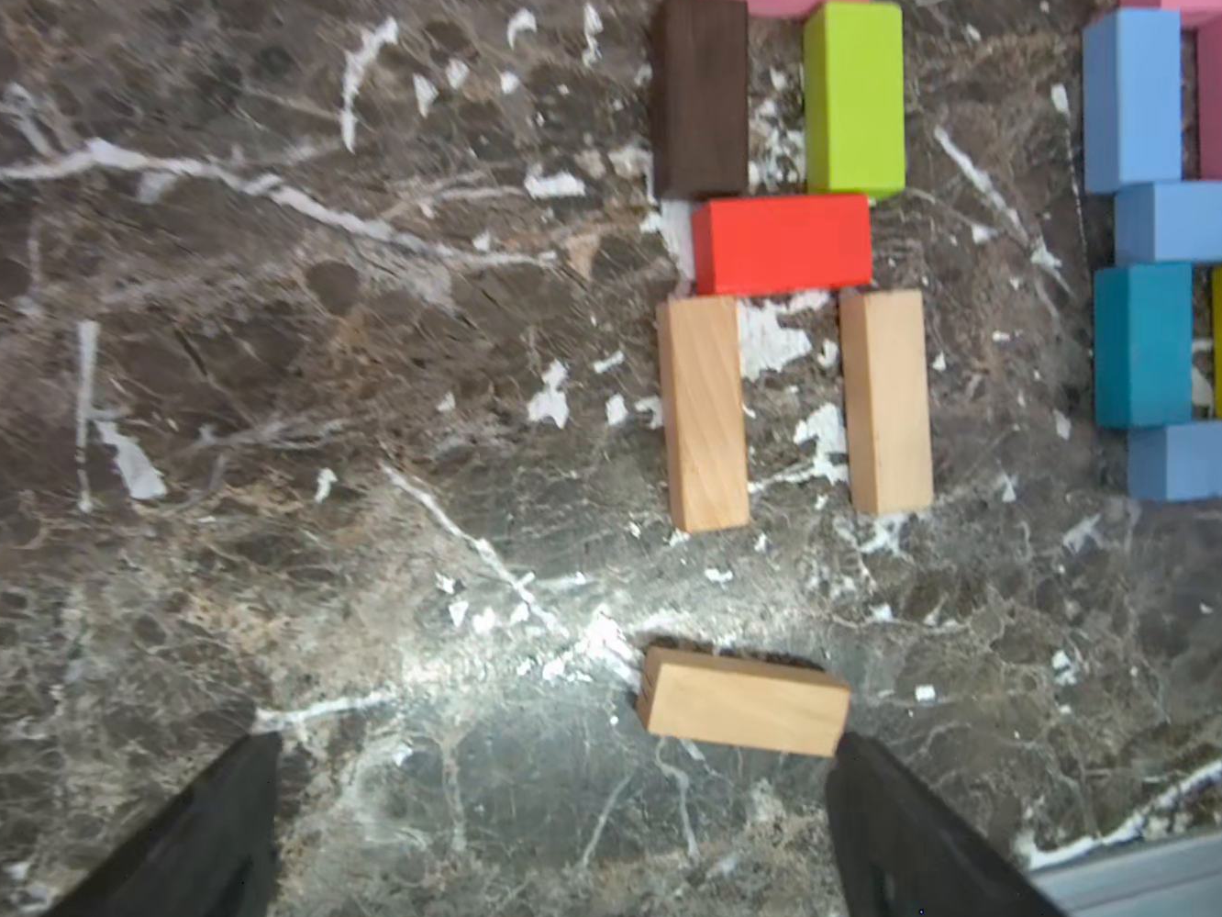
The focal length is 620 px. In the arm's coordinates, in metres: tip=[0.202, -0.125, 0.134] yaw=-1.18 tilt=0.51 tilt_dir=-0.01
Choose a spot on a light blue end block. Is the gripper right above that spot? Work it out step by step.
Light blue end block: pixel (1135, 39)
Where the gripper would land: (483, 574)
Error right in the image ≈ 0.246 m
Error up in the image ≈ 0.184 m
Image right, in the arm's axes = (cos(yaw), sin(yaw)) = (cos(-1.18), sin(-1.18)) = (0.381, -0.925)
Image up, in the arm's axes = (-sin(yaw), cos(yaw)) = (0.925, 0.381)
Move = error right × image right + error up × image up = 0.246 × (0.381, -0.925) + 0.184 × (0.925, 0.381) = (0.264, -0.157) m
Target = tip + move = (0.202, -0.125) + (0.264, -0.157) = (0.466, -0.282) m
Distance to move = √(0.264² + (-0.157)²) = 0.307 m
Lined up (within 0.02 m)? 0.307 ≥ 0.02, so no
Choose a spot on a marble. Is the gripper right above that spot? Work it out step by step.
Marble: pixel (186, 245)
Where the gripper would land: (483, 574)
Error right in the image ≈ -0.094 m
Error up in the image ≈ 0.103 m
Image right, in the arm's axes = (cos(yaw), sin(yaw)) = (cos(-1.18), sin(-1.18)) = (0.381, -0.925)
Image up, in the arm's axes = (-sin(yaw), cos(yaw)) = (0.925, 0.381)
Move = error right × image right + error up × image up = -0.094 × (0.381, -0.925) + 0.103 × (0.925, 0.381) = (0.059, 0.126) m
Target = tip + move = (0.202, -0.125) + (0.059, 0.126) = (0.261, 0.001) m
Distance to move = √(0.059² + 0.126²) = 0.139 m
Lined up (within 0.02 m)? 0.139 ≥ 0.02, so no
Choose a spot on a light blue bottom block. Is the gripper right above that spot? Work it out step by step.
Light blue bottom block: pixel (1202, 459)
Where the gripper would land: (483, 574)
Error right in the image ≈ 0.285 m
Error up in the image ≈ 0.034 m
Image right, in the arm's axes = (cos(yaw), sin(yaw)) = (cos(-1.18), sin(-1.18)) = (0.381, -0.925)
Image up, in the arm's axes = (-sin(yaw), cos(yaw)) = (0.925, 0.381)
Move = error right × image right + error up × image up = 0.285 × (0.381, -0.925) + 0.034 × (0.925, 0.381) = (0.140, -0.251) m
Target = tip + move = (0.202, -0.125) + (0.140, -0.251) = (0.342, -0.376) m
Distance to move = √(0.140² + (-0.251)²) = 0.287 m
Lined up (within 0.02 m)? 0.287 ≥ 0.02, so no
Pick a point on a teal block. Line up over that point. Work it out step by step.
Teal block: pixel (1140, 295)
Where the gripper would land: (483, 574)
Error right in the image ≈ 0.253 m
Error up in the image ≈ 0.094 m
Image right, in the arm's axes = (cos(yaw), sin(yaw)) = (cos(-1.18), sin(-1.18)) = (0.381, -0.925)
Image up, in the arm's axes = (-sin(yaw), cos(yaw)) = (0.925, 0.381)
Move = error right × image right + error up × image up = 0.253 × (0.381, -0.925) + 0.094 × (0.925, 0.381) = (0.183, -0.198) m
Target = tip + move = (0.202, -0.125) + (0.183, -0.198) = (0.385, -0.323) m
Distance to move = √(0.183² + (-0.198)²) = 0.270 m
Lined up before moving (within 0.02 m)? 0.270 ≥ 0.02, so no
